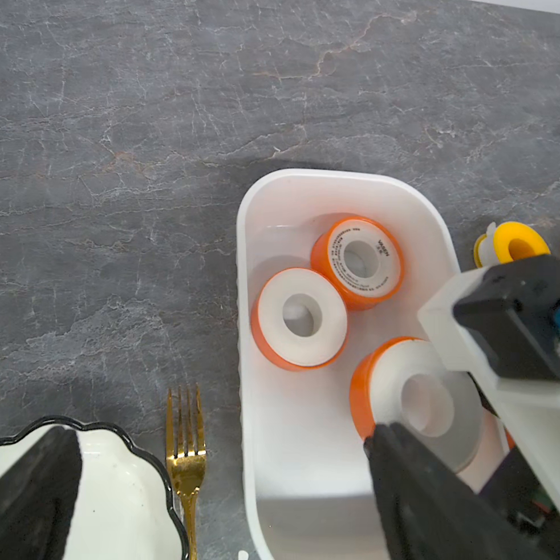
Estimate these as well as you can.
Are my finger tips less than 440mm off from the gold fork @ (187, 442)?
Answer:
yes
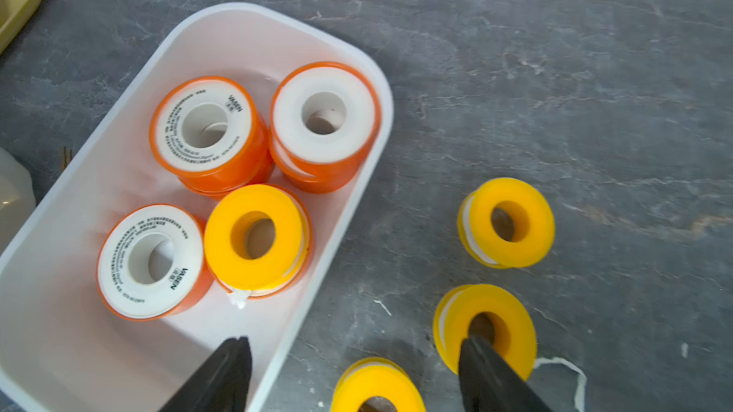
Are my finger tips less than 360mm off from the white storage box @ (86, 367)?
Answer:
yes
